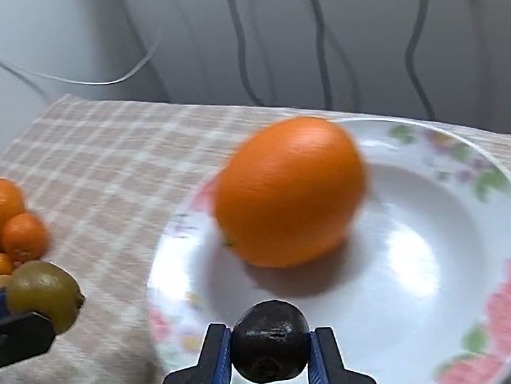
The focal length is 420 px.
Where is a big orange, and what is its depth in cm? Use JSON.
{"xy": [289, 192], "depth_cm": 16.8}
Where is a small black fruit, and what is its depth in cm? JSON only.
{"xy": [269, 340], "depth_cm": 11.3}
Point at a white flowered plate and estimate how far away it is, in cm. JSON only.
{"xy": [484, 280], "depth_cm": 15.7}
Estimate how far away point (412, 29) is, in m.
0.381
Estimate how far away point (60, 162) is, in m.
0.368
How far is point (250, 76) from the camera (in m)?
0.548
